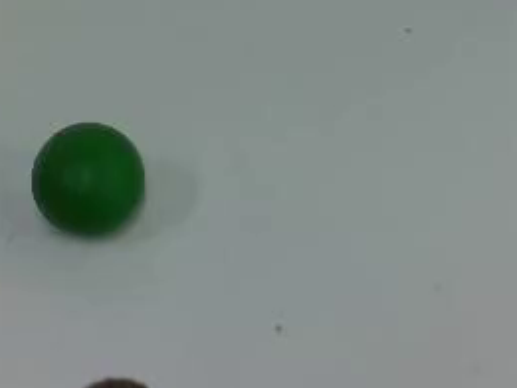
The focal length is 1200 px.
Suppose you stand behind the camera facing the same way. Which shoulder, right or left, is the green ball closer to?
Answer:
left
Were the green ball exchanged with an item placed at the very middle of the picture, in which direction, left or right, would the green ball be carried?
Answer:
right
